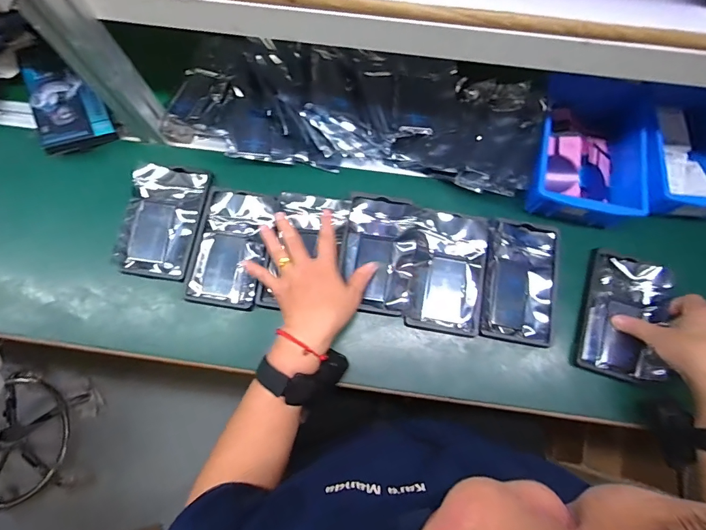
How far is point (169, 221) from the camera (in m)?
0.518
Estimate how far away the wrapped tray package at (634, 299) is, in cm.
49.8
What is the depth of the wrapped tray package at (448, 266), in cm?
51.3
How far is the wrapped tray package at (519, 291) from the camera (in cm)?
51.5
